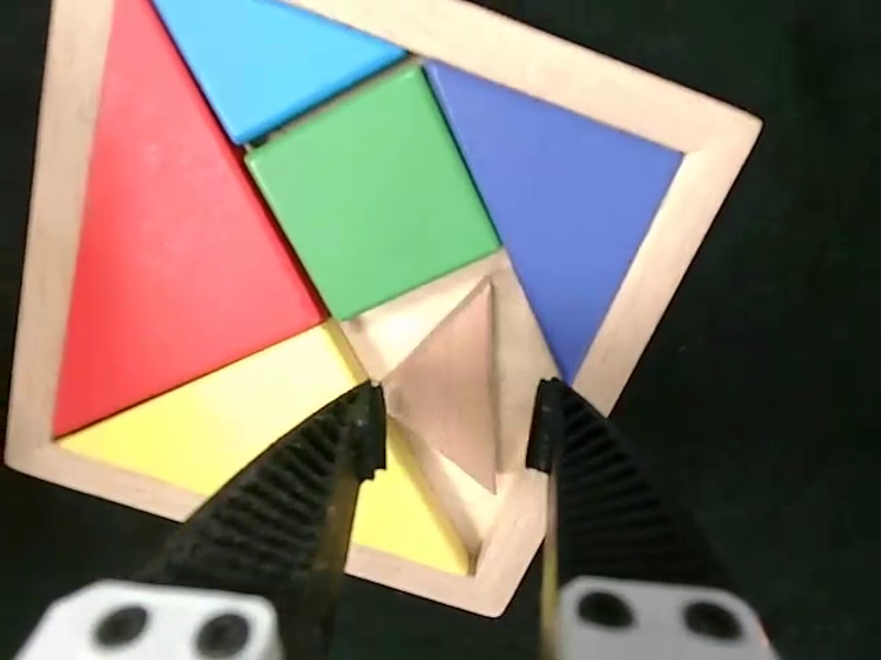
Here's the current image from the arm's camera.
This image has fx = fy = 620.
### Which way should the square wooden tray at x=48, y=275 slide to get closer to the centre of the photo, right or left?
right

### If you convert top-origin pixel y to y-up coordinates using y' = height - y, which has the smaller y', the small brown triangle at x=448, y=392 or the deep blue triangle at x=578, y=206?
the small brown triangle

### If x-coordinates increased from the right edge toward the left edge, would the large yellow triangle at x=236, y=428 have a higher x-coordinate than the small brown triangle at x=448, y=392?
yes

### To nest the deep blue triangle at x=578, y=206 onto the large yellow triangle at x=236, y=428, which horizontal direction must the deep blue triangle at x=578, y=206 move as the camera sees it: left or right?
left

